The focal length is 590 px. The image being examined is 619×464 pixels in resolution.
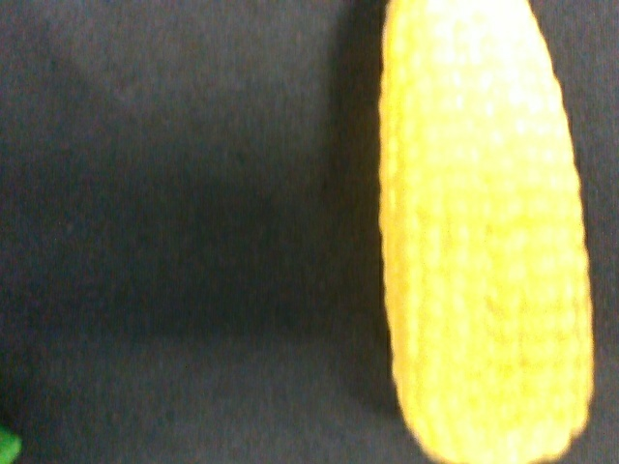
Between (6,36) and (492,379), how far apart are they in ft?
0.39

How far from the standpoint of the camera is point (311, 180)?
12.5 centimetres

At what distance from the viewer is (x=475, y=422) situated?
0.10 metres

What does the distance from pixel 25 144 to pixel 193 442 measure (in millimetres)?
72

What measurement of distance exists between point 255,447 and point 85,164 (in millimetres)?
70

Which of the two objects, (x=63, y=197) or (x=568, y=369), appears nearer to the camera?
(x=568, y=369)

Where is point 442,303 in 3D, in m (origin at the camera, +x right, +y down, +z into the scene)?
(0.022, 0.012, 0.098)

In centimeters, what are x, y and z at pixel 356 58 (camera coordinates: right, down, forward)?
(1.0, -3.7, 12.5)

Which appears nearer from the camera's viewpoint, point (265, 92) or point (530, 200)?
point (530, 200)

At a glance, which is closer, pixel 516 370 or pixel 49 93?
pixel 516 370

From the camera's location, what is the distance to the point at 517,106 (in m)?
0.10

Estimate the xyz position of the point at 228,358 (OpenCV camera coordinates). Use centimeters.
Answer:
(-1.7, 2.7, 12.5)

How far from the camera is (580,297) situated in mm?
99

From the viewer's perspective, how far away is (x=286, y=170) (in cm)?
12.5

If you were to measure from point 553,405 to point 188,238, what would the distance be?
0.251 ft

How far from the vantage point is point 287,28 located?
12.5 centimetres

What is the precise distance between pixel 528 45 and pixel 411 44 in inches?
0.78

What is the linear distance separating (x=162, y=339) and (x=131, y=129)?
4.5 cm

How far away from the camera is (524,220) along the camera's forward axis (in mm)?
96

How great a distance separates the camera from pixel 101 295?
4.94 inches

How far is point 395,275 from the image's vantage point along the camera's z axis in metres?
0.11
